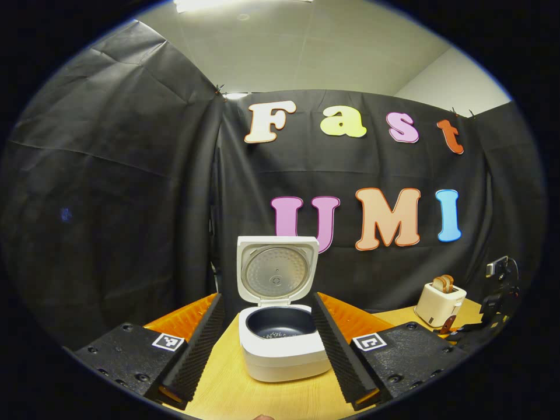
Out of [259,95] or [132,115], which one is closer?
[132,115]

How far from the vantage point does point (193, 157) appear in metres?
0.71

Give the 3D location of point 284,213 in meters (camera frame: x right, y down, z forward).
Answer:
(0.020, 0.016, 0.824)

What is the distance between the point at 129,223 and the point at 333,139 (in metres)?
0.86

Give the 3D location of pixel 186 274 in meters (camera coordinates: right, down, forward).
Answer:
(-0.362, 0.286, 0.621)

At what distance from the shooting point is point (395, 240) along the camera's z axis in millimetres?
703

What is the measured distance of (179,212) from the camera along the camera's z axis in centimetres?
61.6

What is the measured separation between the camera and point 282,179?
83.5 centimetres

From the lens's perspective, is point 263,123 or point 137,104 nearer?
point 137,104

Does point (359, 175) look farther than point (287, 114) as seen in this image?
No

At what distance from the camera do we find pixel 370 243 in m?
0.72

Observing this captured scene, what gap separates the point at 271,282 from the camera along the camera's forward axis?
52.4 cm

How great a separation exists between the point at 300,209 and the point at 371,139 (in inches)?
20.30

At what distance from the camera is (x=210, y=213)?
78.7 cm

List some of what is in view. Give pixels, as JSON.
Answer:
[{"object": "rice cooker", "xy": [282, 350]}]

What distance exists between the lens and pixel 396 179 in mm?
716

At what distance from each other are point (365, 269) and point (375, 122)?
797 mm

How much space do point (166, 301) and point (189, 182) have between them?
1.696 ft
